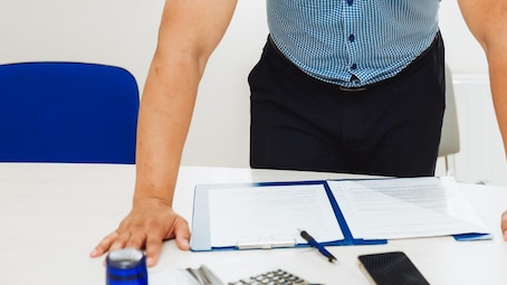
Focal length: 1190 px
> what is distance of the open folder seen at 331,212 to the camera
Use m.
Roughly 1.89 meters.
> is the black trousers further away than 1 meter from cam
yes
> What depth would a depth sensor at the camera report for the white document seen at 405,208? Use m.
Depth: 1.92 meters.
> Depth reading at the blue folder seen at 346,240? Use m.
Maybe 1.79 meters.
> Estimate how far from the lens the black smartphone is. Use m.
Around 1.68 meters.
